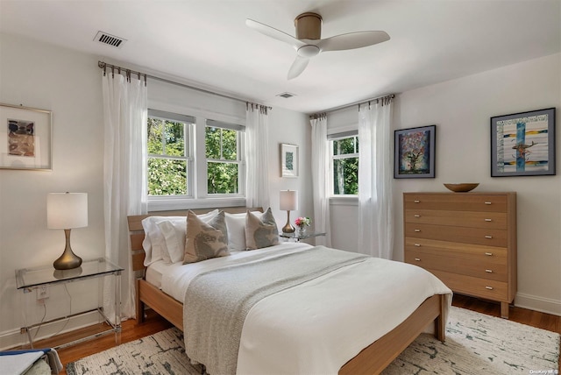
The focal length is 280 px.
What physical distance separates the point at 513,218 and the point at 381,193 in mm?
1467

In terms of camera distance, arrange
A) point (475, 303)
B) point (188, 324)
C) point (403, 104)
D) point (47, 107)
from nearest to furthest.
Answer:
point (188, 324) < point (47, 107) < point (475, 303) < point (403, 104)

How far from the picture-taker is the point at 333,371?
1314 mm

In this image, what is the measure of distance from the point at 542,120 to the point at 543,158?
1.27 ft

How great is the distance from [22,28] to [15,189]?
4.32ft

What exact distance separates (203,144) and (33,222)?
187 cm

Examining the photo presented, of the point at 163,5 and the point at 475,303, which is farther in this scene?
the point at 475,303

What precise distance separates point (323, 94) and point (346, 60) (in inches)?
41.6

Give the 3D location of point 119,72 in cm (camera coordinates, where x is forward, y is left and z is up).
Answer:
(286, 163, 117)

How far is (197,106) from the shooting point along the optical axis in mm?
3574

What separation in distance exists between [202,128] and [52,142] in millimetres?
1566

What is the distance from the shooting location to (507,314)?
9.05 ft

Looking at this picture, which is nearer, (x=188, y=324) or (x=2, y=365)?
(x=2, y=365)

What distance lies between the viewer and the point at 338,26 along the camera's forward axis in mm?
2285

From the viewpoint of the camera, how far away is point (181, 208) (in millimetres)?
3383

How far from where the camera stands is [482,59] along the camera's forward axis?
2.90 metres

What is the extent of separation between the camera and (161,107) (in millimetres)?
3270

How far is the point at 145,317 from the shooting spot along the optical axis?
9.34 ft

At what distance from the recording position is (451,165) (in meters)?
3.51

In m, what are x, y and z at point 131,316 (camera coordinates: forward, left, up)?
(2.86, 1.51, -1.31)

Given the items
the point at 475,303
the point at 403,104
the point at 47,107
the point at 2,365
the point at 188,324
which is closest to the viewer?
the point at 2,365

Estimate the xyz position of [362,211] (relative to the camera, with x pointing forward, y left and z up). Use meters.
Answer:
(4.23, -1.23, -0.36)

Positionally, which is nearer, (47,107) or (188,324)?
(188,324)
